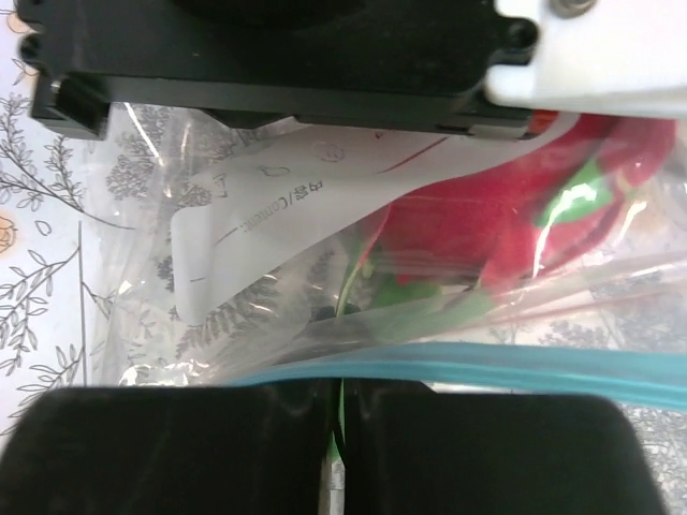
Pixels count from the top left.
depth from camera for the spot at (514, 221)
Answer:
The camera is 0.179 m from the spot at (514, 221).
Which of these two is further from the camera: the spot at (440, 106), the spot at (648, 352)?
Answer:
I'd go with the spot at (648, 352).
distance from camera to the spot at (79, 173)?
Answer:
0.169 m, roughly.
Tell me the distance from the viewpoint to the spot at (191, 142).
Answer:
Its depth is about 0.177 m.
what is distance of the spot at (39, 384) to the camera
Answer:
Roughly 0.153 m from the viewpoint.
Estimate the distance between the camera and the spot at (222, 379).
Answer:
Its depth is about 0.161 m.
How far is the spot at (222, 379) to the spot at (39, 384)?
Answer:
About 0.066 m, straight-line.
